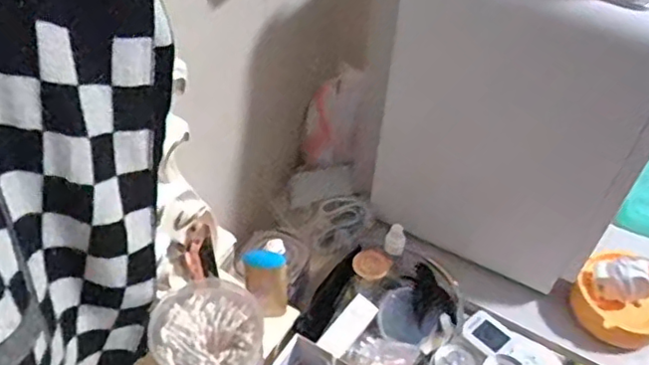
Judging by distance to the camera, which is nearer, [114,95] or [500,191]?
[114,95]

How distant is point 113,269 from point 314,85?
50.8cm

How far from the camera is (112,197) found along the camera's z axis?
1.558ft

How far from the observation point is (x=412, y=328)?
79.0 centimetres

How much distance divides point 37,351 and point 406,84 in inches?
20.59

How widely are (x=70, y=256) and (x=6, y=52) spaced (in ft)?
0.596

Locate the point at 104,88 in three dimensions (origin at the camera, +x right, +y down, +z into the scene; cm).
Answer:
(-15.0, -6.4, 42.8)

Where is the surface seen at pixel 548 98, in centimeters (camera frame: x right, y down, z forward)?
(26.3, -9.8, 71.1)

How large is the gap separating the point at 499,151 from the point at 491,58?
14.2 centimetres

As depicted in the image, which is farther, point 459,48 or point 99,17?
point 459,48

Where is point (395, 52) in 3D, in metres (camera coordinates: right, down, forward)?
(0.087, -0.158, 0.750)

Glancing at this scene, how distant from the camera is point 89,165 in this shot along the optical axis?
0.426 metres

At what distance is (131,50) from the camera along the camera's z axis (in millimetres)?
432

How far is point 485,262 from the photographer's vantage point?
0.882m

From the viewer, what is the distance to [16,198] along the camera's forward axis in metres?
0.414

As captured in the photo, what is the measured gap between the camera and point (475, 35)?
68.9 centimetres

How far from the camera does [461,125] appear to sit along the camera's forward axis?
0.795 metres

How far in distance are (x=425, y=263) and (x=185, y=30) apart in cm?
43.1

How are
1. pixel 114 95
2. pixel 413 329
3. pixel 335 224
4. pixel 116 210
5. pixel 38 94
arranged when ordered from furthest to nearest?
pixel 335 224 → pixel 413 329 → pixel 116 210 → pixel 114 95 → pixel 38 94

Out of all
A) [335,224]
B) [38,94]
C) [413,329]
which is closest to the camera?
[38,94]

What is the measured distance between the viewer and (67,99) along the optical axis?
393 mm

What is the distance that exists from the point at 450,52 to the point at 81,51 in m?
0.448

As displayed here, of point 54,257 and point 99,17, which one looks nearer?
point 99,17
